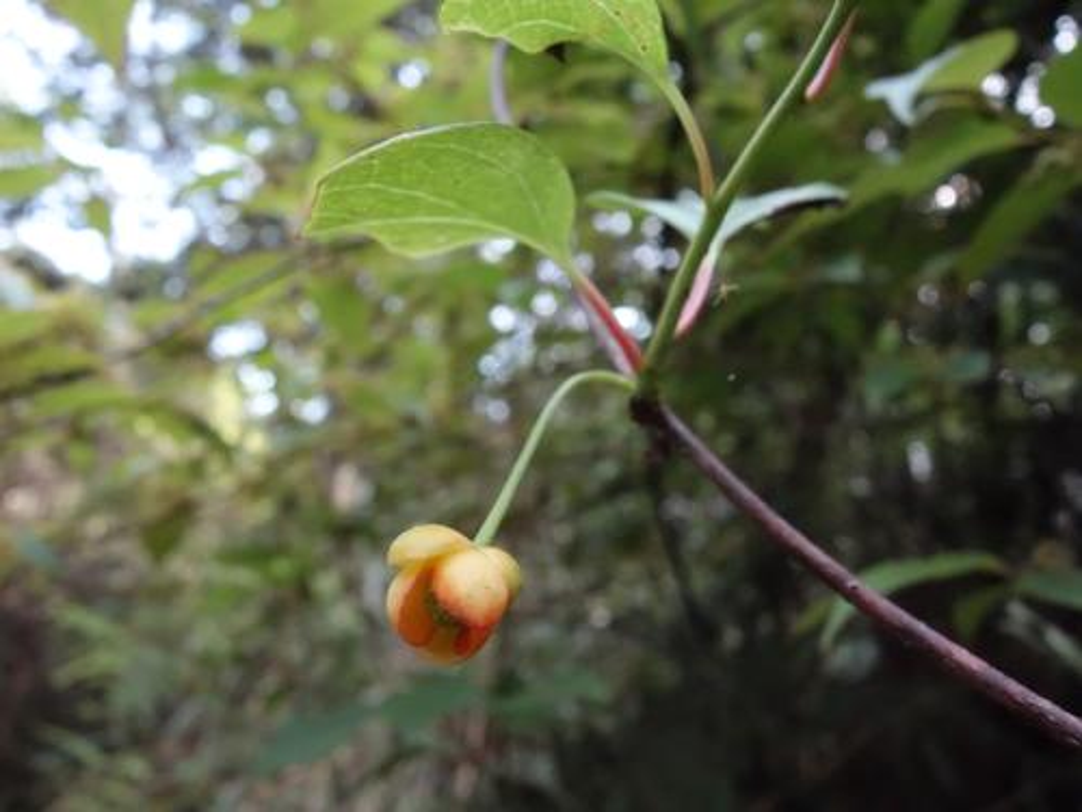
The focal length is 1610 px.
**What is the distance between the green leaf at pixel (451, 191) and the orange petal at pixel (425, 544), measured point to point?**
Close to 1.7 inches.

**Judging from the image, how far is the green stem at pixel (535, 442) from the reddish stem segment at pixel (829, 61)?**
Straight line: 2.4 inches.

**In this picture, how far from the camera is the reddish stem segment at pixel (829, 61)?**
It's 8.1 inches away.

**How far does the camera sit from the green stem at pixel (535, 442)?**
About 7.8 inches.

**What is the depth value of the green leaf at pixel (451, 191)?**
Depth: 7.8 inches.

